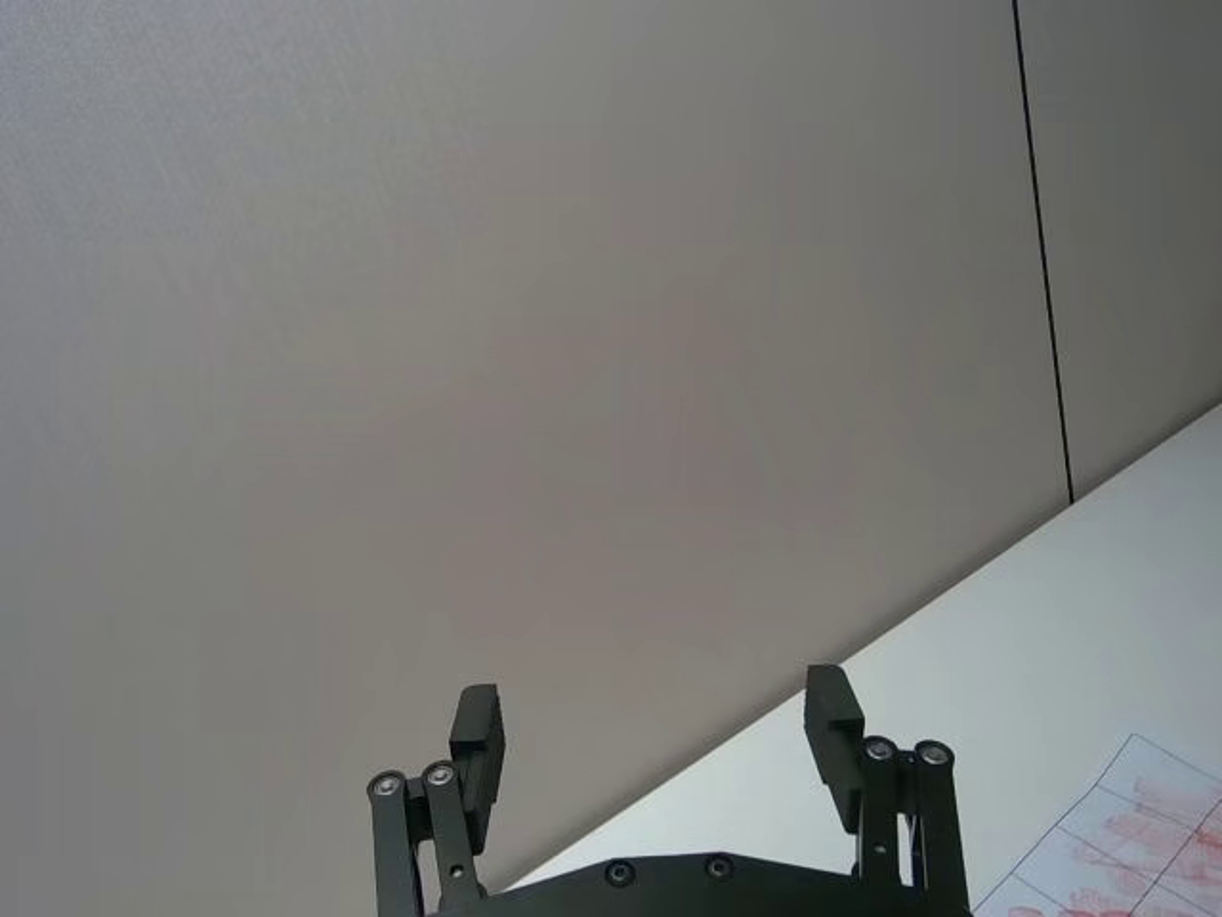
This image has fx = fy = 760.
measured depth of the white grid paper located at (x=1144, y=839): 29.6 cm
